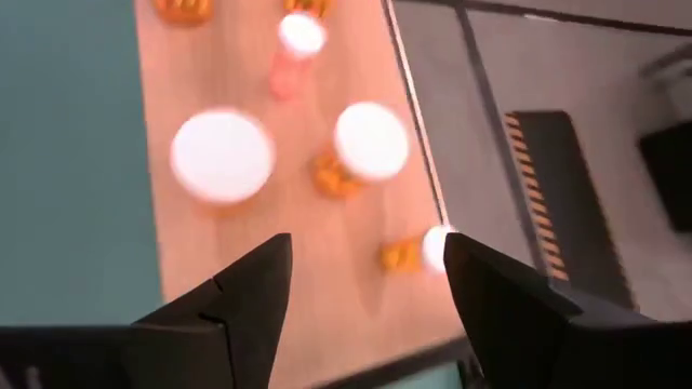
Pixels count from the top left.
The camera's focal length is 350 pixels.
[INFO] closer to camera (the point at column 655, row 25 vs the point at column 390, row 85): The point at column 390, row 85.
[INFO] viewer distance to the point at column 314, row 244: 23 cm.
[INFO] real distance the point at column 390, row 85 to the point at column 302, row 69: 9 cm.
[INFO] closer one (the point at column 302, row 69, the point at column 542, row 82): The point at column 302, row 69.
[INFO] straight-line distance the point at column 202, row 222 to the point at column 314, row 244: 7 cm.
